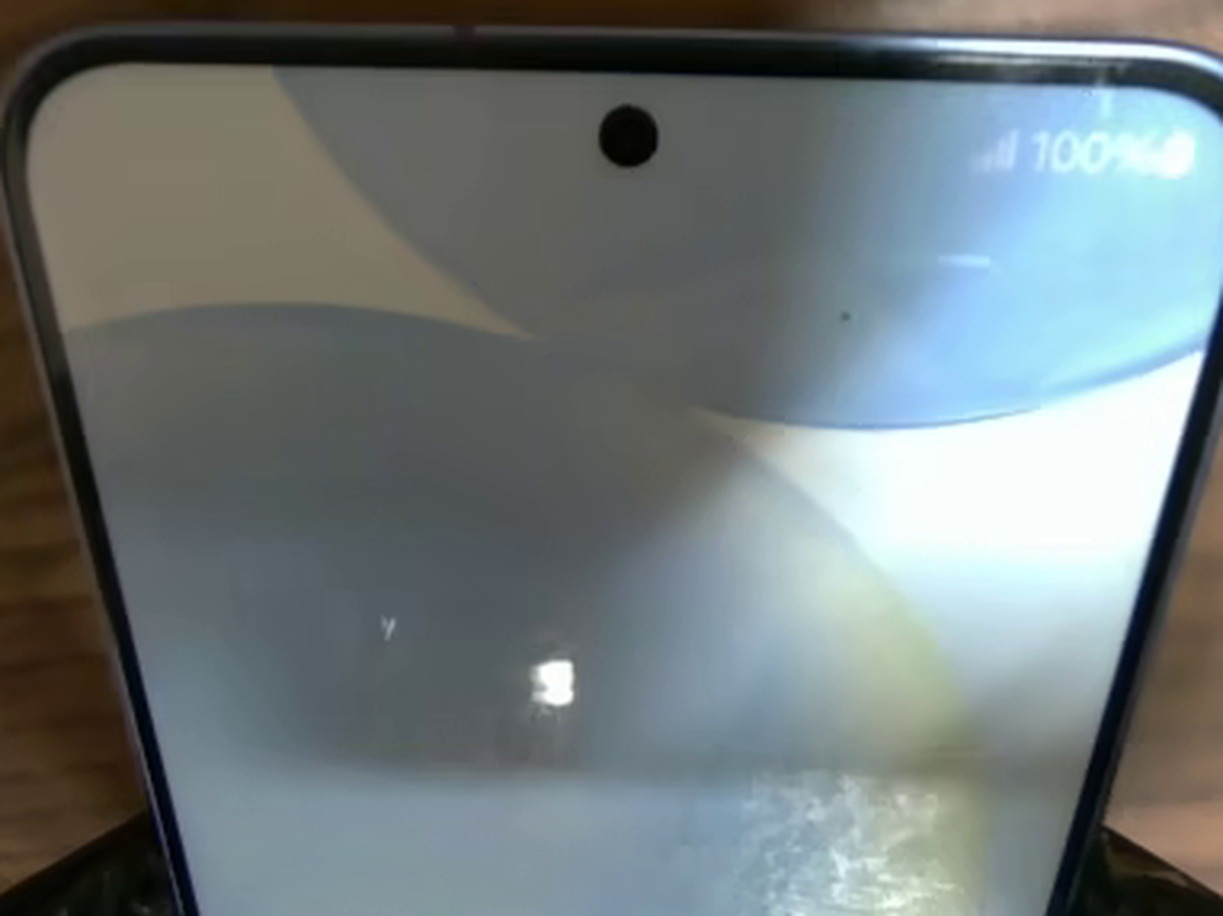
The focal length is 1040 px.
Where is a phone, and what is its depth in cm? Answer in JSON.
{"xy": [641, 366], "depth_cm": 6.4}
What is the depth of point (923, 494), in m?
0.068
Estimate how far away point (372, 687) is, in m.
0.076
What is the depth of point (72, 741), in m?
0.091
